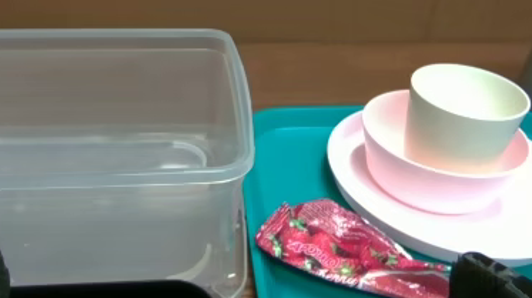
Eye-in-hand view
To grasp the cup located at (478,93), the jaws have to slide right.
The Euclidean distance from the gripper fingertips to the pale pink dish located at (529,225) is 31 cm.
Along the gripper's pointing direction, the cup located at (478,93) lies ahead of the fingertips by 23 cm.
